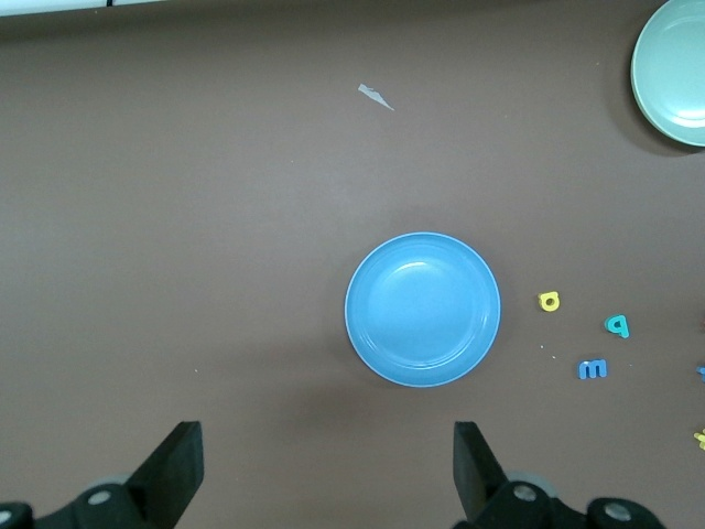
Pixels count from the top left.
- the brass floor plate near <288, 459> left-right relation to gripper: not in this picture
- the blue plate near <421, 310> forward offset from the jaw tips along the gripper's axis: 39.3cm
